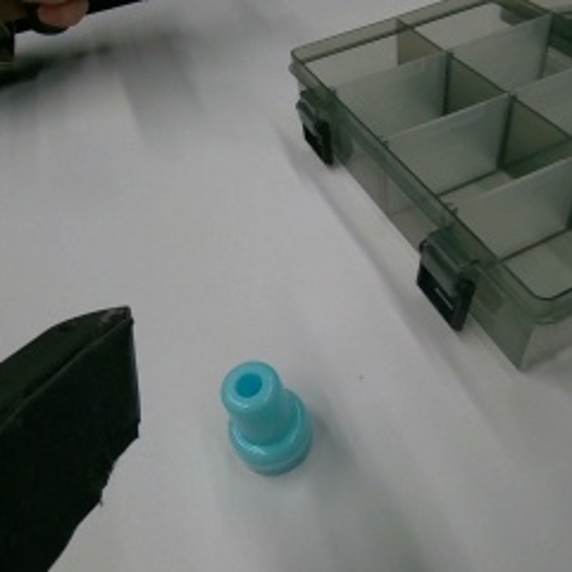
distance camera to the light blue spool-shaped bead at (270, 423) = 15.3 cm.
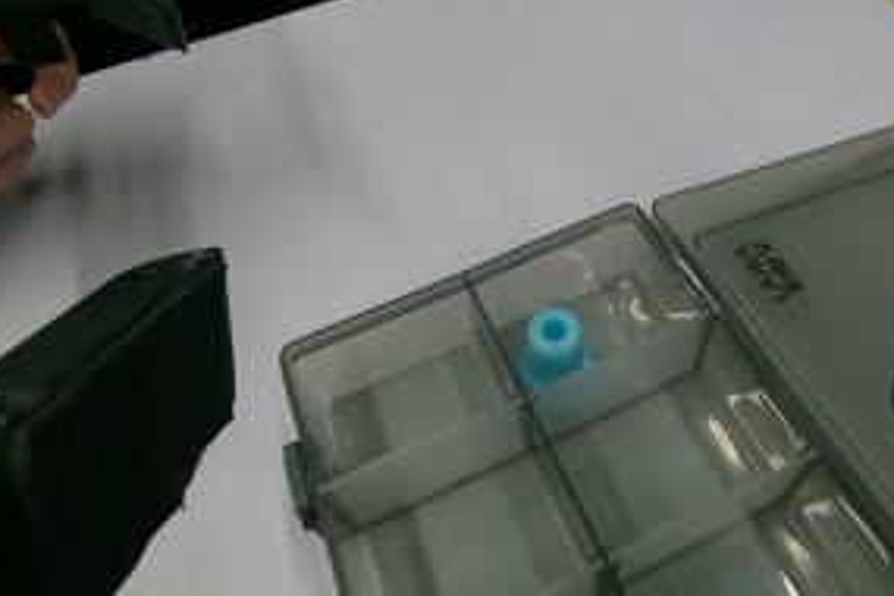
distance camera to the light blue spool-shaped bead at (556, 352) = 21.1 cm.
